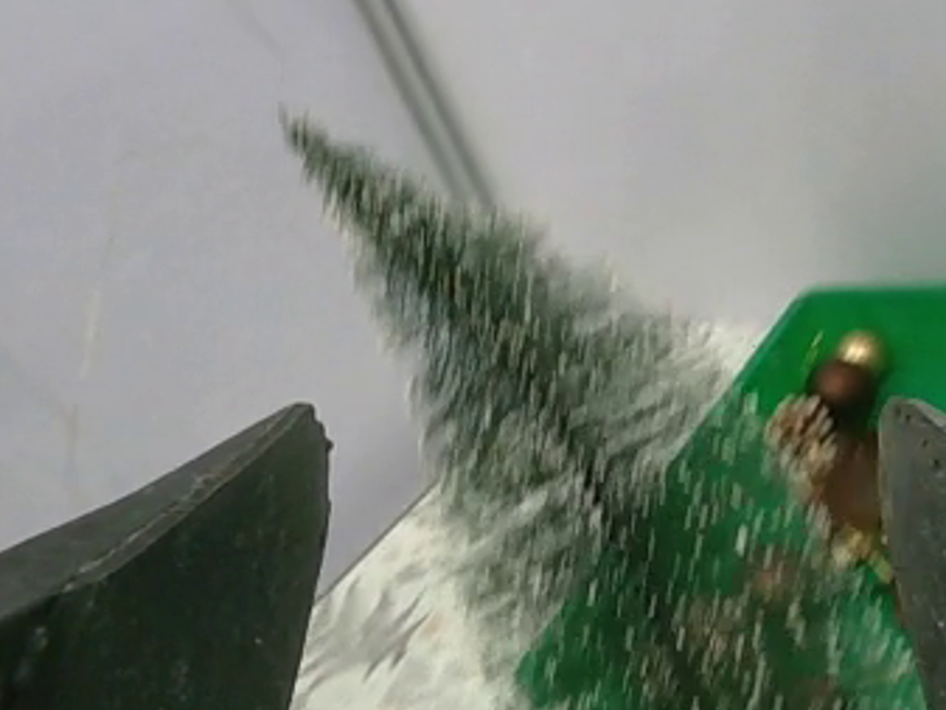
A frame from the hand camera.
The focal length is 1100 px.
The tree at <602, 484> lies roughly 12 cm from the fingertips.
